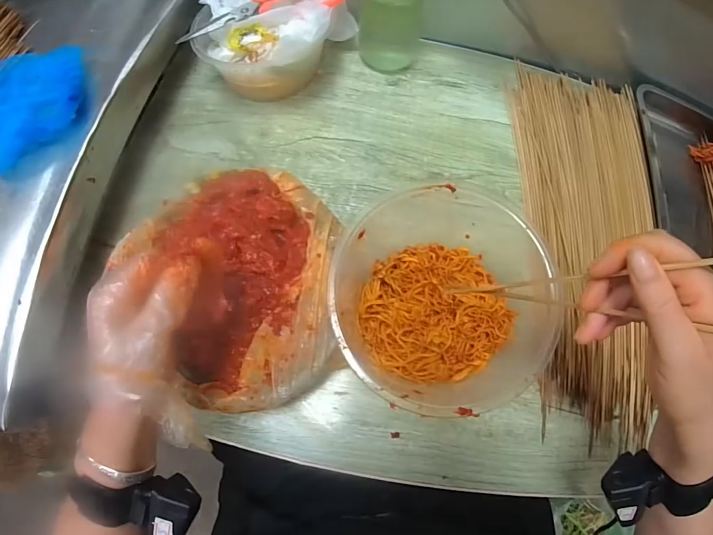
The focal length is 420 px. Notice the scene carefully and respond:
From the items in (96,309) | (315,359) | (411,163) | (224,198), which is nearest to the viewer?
(96,309)

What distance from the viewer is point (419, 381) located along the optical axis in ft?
1.141

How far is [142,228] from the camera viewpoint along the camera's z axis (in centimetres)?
35.7

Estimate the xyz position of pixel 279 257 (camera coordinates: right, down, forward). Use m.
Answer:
(-0.065, -0.009, 0.353)

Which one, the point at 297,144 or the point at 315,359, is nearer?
the point at 315,359

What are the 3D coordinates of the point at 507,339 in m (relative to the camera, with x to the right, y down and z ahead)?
(0.128, 0.061, 0.340)

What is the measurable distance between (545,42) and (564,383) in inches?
17.47

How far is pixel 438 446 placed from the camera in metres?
0.368

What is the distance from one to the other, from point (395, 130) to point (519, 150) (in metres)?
0.153

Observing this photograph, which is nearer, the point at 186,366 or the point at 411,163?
the point at 186,366

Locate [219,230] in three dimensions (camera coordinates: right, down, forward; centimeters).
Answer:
(-12.0, -3.2, 35.7)

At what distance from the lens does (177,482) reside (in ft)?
0.810

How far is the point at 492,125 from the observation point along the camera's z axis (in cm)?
47.7

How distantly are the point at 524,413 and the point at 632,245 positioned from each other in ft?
0.814

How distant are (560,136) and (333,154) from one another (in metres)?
0.281

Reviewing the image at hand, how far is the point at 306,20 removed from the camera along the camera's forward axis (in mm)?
402

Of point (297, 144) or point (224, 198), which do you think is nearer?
point (224, 198)

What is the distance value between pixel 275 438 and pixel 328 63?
1.472 feet

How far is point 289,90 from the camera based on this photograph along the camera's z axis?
0.461 meters

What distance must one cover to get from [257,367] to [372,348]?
0.322 ft

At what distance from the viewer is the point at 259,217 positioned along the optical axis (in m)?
0.349

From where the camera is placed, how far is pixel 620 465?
8.74 inches

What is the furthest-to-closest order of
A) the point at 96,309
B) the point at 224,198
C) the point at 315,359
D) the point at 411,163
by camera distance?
the point at 411,163 > the point at 224,198 > the point at 315,359 > the point at 96,309
